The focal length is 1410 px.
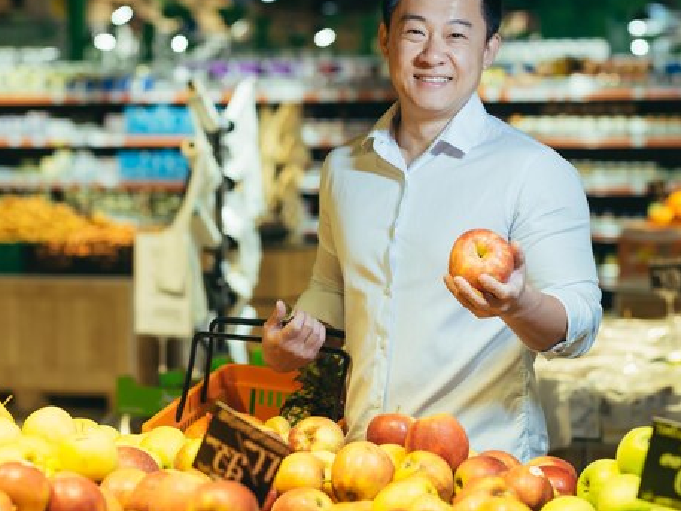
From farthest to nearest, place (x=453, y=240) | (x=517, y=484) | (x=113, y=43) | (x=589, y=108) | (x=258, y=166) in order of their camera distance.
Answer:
(x=113, y=43), (x=589, y=108), (x=258, y=166), (x=453, y=240), (x=517, y=484)

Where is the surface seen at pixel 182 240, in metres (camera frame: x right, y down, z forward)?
(-0.69, -0.06, 6.13)

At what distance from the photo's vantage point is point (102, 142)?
1152 centimetres

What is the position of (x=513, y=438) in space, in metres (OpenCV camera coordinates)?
(0.33, 0.35, 2.71)

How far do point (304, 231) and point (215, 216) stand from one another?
4699mm

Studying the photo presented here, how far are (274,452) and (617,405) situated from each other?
7.63 feet

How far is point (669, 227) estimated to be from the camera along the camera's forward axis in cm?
646

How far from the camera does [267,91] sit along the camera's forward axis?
11.1m

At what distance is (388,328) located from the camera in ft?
8.92

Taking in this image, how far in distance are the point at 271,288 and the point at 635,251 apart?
2862mm

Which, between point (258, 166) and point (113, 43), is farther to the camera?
point (113, 43)

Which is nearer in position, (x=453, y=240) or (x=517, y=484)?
(x=517, y=484)

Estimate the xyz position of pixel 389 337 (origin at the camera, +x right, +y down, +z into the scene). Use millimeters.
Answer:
(95, 159, 2719)

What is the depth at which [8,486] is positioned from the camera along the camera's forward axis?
1.91m

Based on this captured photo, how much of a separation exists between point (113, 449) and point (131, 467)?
0.14 feet

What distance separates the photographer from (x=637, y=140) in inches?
401

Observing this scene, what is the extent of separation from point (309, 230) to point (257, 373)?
7.69m

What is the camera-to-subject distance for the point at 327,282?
294 cm

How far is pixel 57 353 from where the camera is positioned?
8152 mm

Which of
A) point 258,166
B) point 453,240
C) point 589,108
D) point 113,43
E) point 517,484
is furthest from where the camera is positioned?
point 113,43

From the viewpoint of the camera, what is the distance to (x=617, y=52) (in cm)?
1190

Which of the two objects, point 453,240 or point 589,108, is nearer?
point 453,240

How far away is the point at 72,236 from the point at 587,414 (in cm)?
483
